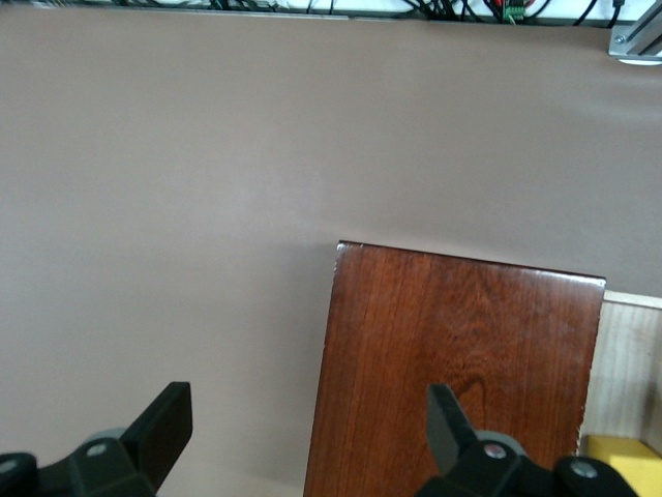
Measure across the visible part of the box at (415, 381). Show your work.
Physical span ≈ 25.5 cm
Opposite edges: (320, 368), (583, 405)
Span in the image = √((583 − 320)² + (405 − 368)²) = 266 px
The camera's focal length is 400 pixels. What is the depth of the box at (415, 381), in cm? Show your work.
Distance = focal length × physical span ÷ span in the image = 400 × 25.5 ÷ 266 = 38.3 cm
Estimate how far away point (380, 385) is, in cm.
41.1
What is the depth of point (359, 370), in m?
0.415
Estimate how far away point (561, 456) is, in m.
0.387
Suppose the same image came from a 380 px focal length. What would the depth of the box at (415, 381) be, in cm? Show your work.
Distance = focal length × physical span ÷ span in the image = 380 × 25.5 ÷ 266 = 36.4 cm
